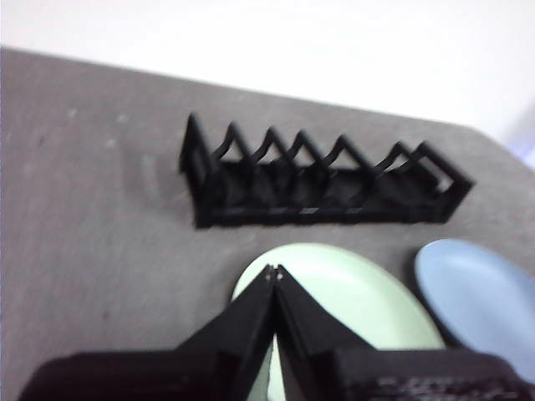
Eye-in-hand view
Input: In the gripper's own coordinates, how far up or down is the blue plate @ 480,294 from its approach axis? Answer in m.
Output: down 0.201 meters
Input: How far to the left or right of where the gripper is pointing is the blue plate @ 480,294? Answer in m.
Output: right 0.255 meters
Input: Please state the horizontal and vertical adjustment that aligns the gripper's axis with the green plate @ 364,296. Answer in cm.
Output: right 9.6 centimeters; down 16.3 centimeters
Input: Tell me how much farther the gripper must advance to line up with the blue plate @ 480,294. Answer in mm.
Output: roughly 286 millimeters
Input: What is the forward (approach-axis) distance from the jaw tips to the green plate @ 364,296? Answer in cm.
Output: roughly 22.5 centimeters
